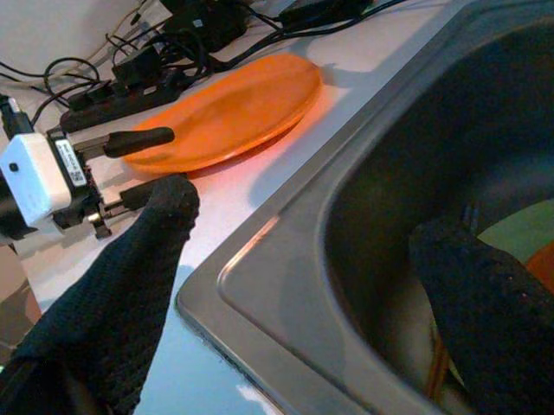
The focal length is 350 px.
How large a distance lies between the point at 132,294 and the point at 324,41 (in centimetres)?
47.2

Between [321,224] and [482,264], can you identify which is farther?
[321,224]

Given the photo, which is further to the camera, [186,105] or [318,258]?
[186,105]

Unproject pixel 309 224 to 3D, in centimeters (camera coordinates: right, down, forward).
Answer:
(2.1, 1.3, 22.3)

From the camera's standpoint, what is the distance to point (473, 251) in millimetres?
78

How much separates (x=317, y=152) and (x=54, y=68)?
0.64m

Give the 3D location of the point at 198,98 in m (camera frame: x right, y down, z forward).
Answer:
(-0.097, -0.129, 0.424)

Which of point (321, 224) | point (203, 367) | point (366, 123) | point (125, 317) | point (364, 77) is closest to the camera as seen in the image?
point (125, 317)

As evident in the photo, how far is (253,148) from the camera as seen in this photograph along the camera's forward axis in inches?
12.85

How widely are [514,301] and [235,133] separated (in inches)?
12.16

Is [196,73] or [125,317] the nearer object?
[125,317]

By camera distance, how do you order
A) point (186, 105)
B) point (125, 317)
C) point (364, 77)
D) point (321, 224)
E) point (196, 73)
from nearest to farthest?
point (125, 317) → point (321, 224) → point (364, 77) → point (186, 105) → point (196, 73)

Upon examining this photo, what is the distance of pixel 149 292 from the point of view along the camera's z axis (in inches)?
2.80

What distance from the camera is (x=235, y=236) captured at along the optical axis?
23.6cm

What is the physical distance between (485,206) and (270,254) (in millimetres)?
271

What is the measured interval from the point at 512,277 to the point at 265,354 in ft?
0.41

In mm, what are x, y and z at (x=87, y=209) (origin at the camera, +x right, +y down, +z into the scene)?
(-149, 4, 272)

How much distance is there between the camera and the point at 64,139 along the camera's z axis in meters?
0.22

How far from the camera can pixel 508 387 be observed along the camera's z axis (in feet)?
0.21

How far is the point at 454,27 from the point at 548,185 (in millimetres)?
186

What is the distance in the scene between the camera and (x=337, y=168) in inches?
10.03

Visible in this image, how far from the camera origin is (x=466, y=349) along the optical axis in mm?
75

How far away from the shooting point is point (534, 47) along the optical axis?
0.30 m
